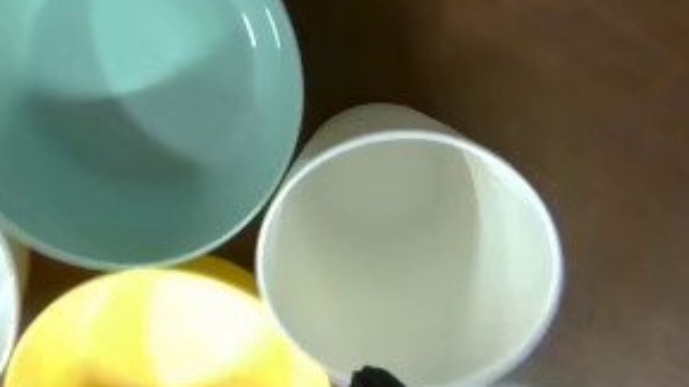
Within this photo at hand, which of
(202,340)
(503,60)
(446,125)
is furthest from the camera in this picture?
(202,340)

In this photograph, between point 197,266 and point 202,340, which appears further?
point 202,340

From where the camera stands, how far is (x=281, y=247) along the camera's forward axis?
239 millimetres

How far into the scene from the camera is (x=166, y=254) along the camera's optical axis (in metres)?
0.25

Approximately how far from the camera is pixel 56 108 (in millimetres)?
279

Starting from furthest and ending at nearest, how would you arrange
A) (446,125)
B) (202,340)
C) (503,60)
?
(202,340) > (503,60) > (446,125)

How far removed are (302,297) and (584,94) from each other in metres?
0.13

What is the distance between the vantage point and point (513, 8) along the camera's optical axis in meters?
0.28

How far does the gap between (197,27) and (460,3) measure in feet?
0.30

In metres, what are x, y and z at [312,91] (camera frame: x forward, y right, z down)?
(0.287, -0.012, -0.037)

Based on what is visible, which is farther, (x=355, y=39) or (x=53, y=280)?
(x=53, y=280)

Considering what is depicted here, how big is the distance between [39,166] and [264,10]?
0.10 meters

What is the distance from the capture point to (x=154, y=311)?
12.07 inches

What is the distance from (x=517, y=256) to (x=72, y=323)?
0.556 feet

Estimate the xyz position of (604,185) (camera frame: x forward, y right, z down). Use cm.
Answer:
(30.2, 9.0, -0.4)

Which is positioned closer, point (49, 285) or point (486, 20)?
point (486, 20)

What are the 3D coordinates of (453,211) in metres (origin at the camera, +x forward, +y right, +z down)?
(0.299, 0.038, 0.006)

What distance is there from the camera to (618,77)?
0.29 metres

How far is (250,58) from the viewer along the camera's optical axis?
278 mm

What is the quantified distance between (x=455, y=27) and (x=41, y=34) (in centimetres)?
15.0

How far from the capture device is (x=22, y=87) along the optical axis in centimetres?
27.2

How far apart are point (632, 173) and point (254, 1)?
0.15 m

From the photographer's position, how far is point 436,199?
0.984 feet
